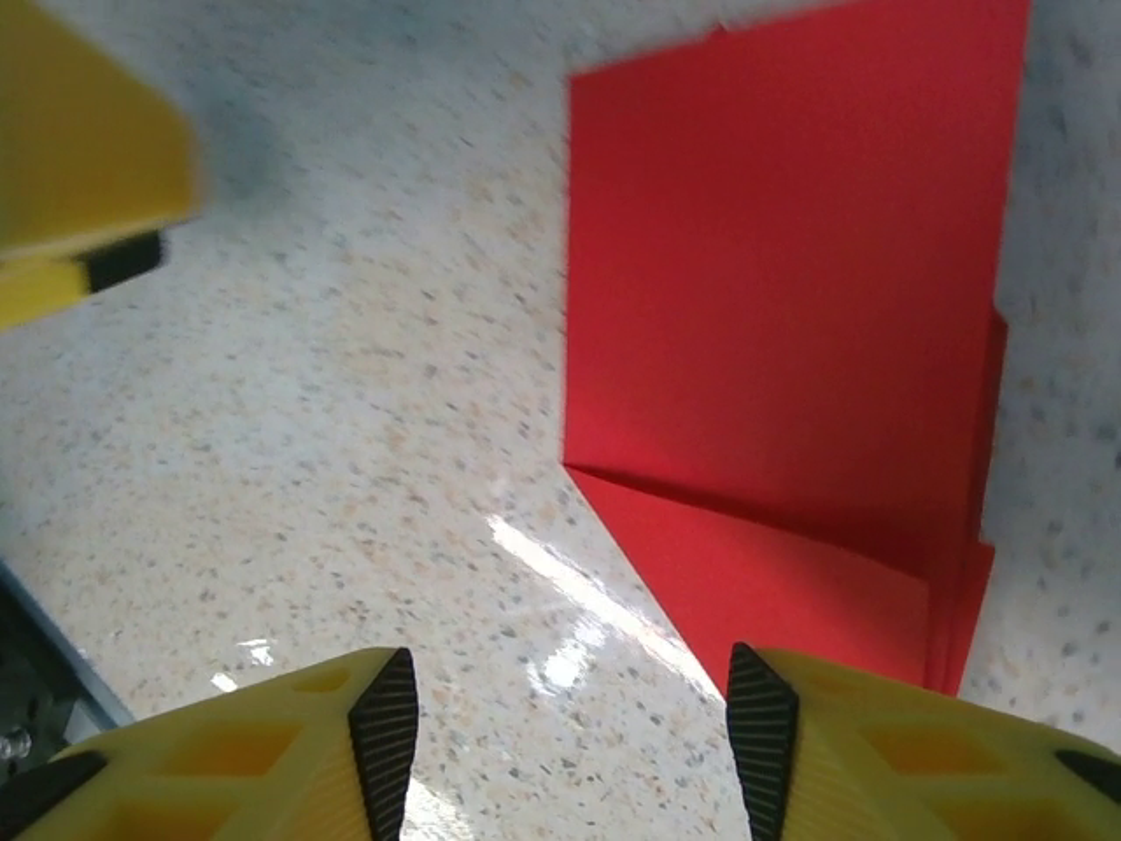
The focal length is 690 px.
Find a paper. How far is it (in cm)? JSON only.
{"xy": [789, 335], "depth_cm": 15.1}
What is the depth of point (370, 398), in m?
0.211
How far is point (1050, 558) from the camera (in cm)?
13.4
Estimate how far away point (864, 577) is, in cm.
14.5
